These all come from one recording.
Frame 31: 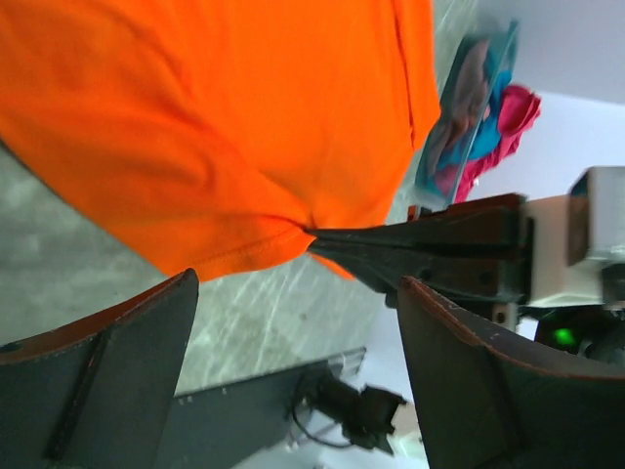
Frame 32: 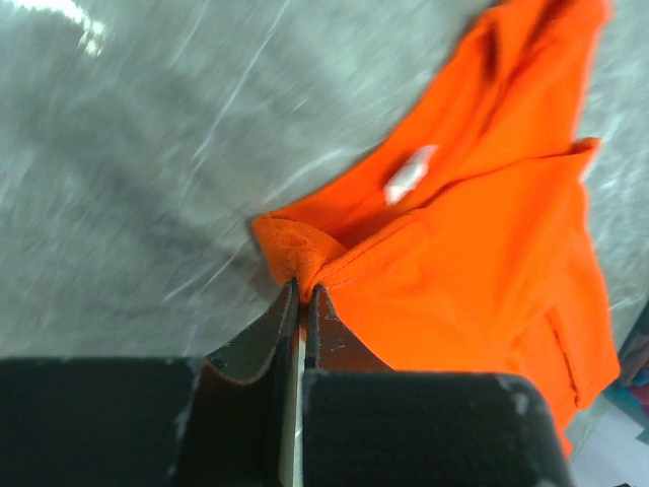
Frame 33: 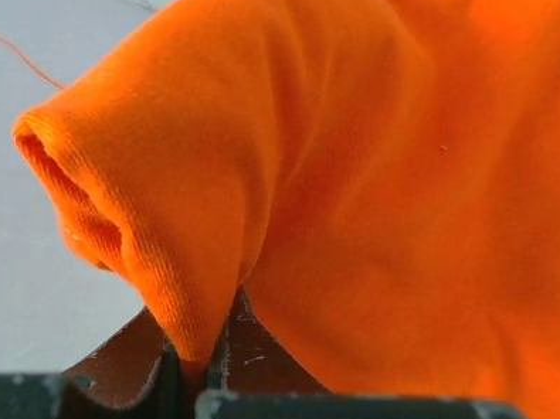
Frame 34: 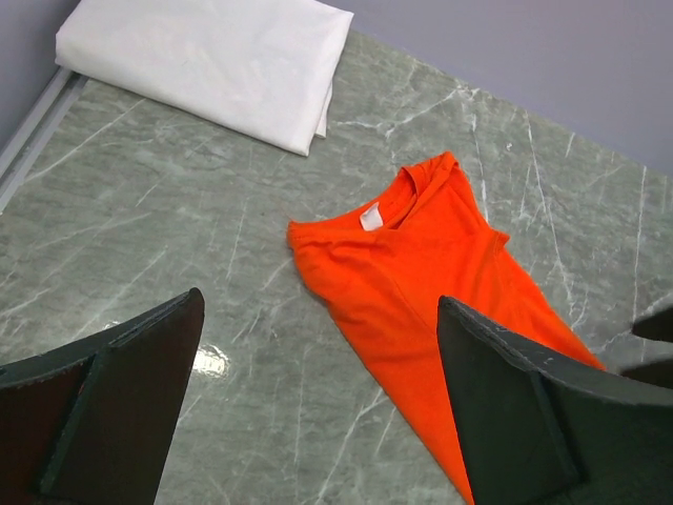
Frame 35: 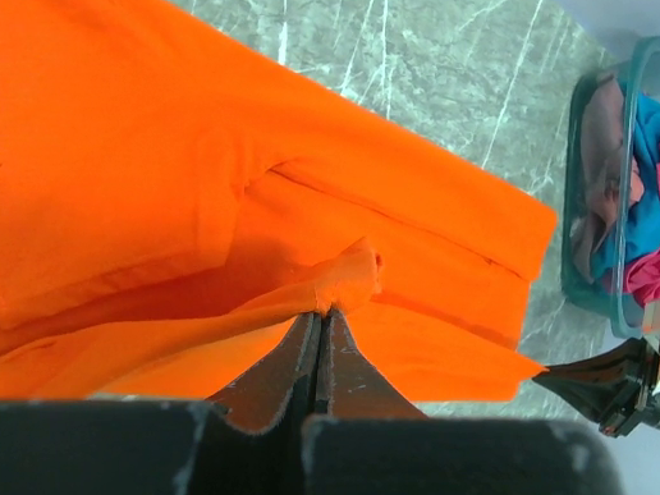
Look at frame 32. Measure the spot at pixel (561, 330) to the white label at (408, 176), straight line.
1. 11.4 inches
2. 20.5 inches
1. 11.4 inches
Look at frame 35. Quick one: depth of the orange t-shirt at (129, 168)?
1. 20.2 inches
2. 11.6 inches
2. 11.6 inches
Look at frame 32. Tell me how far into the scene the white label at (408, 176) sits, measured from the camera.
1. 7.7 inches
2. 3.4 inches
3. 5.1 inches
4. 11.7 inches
1. 7.7 inches
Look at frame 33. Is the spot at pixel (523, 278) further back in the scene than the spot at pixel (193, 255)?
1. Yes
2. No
1. Yes
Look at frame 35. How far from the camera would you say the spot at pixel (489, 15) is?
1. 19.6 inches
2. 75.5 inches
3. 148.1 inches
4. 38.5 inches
1. 19.6 inches
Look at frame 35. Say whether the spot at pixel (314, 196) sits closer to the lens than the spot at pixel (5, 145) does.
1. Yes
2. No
2. No
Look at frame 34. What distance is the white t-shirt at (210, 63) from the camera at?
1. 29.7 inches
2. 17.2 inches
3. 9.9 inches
2. 17.2 inches
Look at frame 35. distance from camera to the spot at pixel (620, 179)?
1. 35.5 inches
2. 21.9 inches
2. 21.9 inches
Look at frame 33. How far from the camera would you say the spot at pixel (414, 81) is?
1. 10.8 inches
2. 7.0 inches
2. 7.0 inches
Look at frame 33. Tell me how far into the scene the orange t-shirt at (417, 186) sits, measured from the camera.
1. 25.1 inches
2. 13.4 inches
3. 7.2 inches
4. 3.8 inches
3. 7.2 inches
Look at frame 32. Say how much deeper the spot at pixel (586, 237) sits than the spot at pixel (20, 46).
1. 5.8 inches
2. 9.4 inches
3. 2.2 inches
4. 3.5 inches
2. 9.4 inches
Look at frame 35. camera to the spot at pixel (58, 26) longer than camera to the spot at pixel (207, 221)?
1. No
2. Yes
1. No
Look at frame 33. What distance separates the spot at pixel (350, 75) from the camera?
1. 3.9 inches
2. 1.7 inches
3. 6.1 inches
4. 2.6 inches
3. 6.1 inches
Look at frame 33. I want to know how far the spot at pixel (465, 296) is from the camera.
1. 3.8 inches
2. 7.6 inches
2. 7.6 inches
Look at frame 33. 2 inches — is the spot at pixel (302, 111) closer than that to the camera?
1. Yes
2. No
2. No
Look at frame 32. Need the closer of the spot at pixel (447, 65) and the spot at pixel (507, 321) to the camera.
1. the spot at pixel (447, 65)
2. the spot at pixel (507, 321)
1. the spot at pixel (447, 65)
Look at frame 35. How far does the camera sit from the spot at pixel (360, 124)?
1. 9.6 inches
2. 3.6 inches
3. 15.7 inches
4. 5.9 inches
3. 15.7 inches
